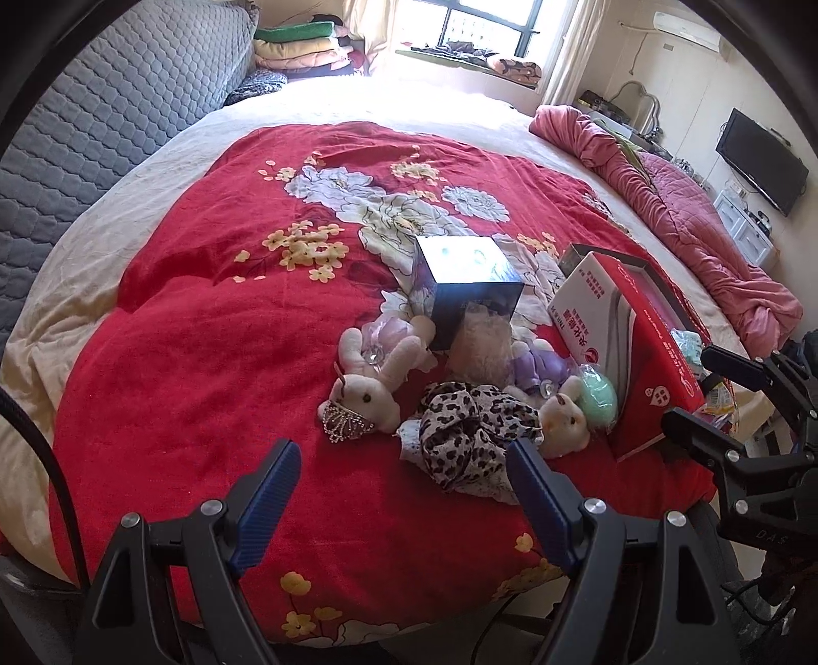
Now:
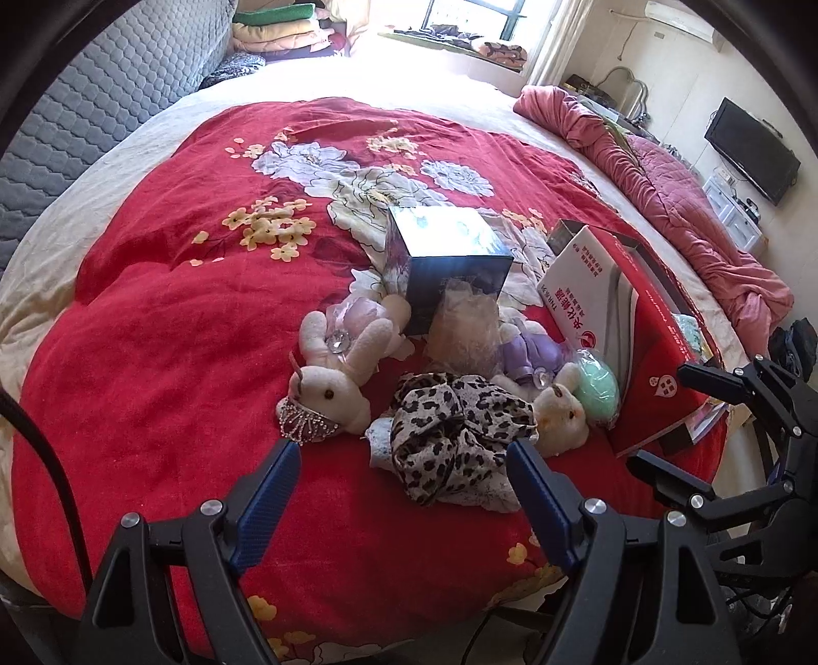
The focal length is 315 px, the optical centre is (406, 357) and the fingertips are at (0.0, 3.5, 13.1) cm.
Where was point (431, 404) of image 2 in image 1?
[453, 406]
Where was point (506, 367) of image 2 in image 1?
[517, 379]
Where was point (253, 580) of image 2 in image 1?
[291, 558]
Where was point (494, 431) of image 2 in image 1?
[504, 432]
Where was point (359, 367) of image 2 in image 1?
[392, 376]
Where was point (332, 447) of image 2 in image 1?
[367, 443]
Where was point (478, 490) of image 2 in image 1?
[490, 482]
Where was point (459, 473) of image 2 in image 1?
[474, 464]
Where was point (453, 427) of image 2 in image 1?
[471, 427]
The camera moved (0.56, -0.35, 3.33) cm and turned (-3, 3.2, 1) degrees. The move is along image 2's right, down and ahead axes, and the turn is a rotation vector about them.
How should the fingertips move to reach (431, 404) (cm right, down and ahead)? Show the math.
In image 1: (453, 406)
Lens distortion: small
Corrected for the turn = (453, 406) rotated by (3, -3.2, -1) degrees = (436, 388)
Shift in y = 388 - 404 = -16 px
Pixels from centre = 388 - 357 = 31 px
Depth = (focal length × move down - pixels from centre × move ahead) / shift = (315 × (-0.35) - 31 × 3.33) / (-16) = (-110.25 - 103.23) / (-16) = -213.48 / (-16) = 13.3 cm
Right of the camera = (x - centre x) × depth / focal length = (431 - 406) × 13.3 / 315 = 1.1 cm
Down from the camera = (y - centre y) × depth / focal length = (404 - 357) × 13.3 / 315 = 2.0 cm
From the fingertips = (right, down, depth) - fingertips = (1.1, 2.0, 13.3) - (0.0, 3.5, 13.1) = (1.1, -1.5, 0.2) cm
Would the fingertips close on that exact spot? maybe
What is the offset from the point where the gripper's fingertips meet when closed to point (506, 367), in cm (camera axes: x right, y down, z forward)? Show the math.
In image 1: (517, 379)
Lens distortion: small
Corrected for the turn = (517, 379) rotated by (3, -3.2, -1) degrees = (498, 360)
Shift in x = 498 - 506 = -8 px, too small to triangulate
Depth by eye ≈ 19.9 cm
Right of the camera ≈ 6.6 cm
Down from the camera ≈ 0.6 cm
From the fingertips = (right, down, depth) - fingertips = (6.6, 0.6, 19.9) - (0.0, 3.5, 13.1) = (6.6, -2.9, 6.8) cm
Would the fingertips close on that exact spot? no
